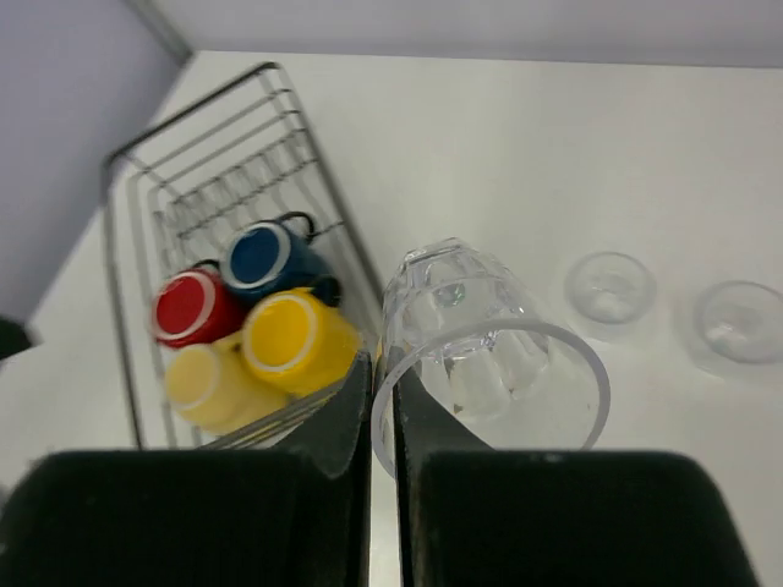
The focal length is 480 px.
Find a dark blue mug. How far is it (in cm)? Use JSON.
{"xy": [267, 259], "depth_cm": 44.7}
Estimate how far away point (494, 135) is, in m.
0.559
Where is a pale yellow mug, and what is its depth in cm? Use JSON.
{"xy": [213, 391], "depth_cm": 38.9}
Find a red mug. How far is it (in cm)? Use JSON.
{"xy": [193, 308], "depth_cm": 44.9}
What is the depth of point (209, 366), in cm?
39.8
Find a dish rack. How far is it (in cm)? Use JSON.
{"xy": [235, 162], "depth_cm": 66.9}
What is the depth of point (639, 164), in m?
0.490
